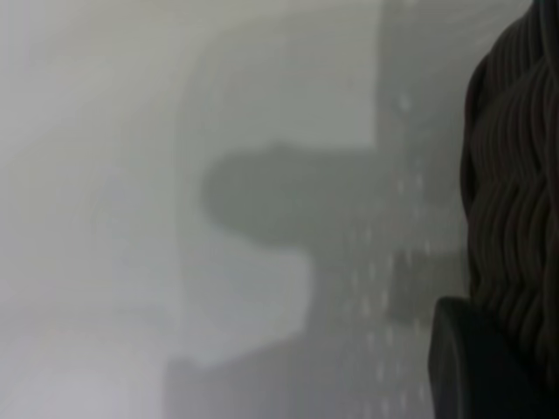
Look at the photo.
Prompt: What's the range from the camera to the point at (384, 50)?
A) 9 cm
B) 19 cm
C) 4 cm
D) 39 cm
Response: B

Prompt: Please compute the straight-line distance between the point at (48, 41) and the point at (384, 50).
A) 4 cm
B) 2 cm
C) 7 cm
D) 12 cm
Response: D

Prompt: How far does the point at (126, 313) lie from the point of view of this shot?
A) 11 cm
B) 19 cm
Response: B

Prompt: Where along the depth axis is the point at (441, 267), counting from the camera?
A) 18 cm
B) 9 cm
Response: A

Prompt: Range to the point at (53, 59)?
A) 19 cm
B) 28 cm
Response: A

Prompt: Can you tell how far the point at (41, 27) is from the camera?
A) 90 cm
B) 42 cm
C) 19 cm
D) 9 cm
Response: C

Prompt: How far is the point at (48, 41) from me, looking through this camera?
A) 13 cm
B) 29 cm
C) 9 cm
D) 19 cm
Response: D

